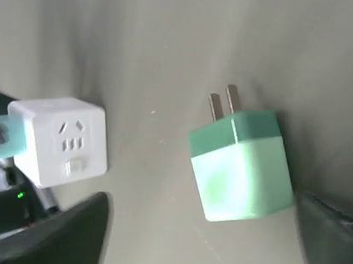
1. Please report the left/right offset of the green plug @ <242, 164> from the gripper. I need it in centimetres.
1.6 centimeters right
2. From the fingertips, how far forward (along the gripper axis) is the green plug @ <242, 164>? I need it in centimetres.
0.6 centimeters
